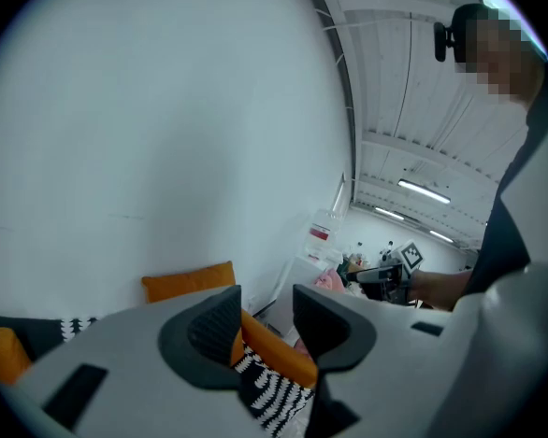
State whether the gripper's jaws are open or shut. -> Open
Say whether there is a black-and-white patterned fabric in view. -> Yes, a black-and-white patterned fabric is in view.
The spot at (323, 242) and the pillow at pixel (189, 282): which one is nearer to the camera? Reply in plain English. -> Checking the spot at (323, 242) against the pillow at pixel (189, 282), the one with less depth is the pillow at pixel (189, 282).
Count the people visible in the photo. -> There is one person visible.
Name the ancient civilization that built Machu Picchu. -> The Inca civilization built Machu Picchu.
